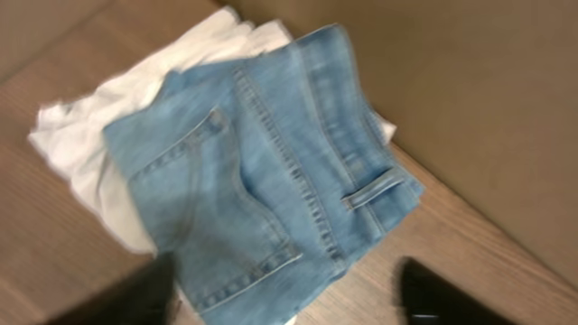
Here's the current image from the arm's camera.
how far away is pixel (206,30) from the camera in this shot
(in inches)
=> 14.5 in.
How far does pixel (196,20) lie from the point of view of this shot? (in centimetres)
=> 37.7 cm.
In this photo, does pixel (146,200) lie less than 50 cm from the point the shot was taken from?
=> Yes.
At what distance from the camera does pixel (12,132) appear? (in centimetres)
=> 30.2 cm.
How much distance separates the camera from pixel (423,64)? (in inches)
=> 11.1 in.
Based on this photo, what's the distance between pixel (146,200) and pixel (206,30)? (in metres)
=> 0.240 m.
